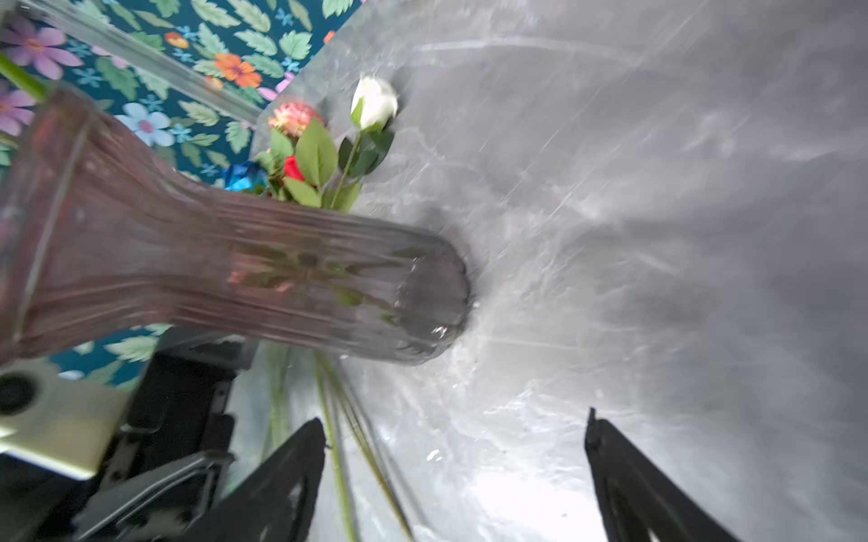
Question: Leaving out the nearer of the white rose located at (378,93) and the vase to the camera, is the vase the one left?
[1] yes
[2] no
Answer: [2]

Question: In the picture, if the vase slid a little to the left, would the sideways gap between the vase and the white rose located at (378,93) widen?
[1] no
[2] yes
Answer: [2]

Question: If image x increased to the left instead, would the x of the vase minus the x of the white rose located at (378,93) be positive or negative?
[1] positive
[2] negative
Answer: [1]

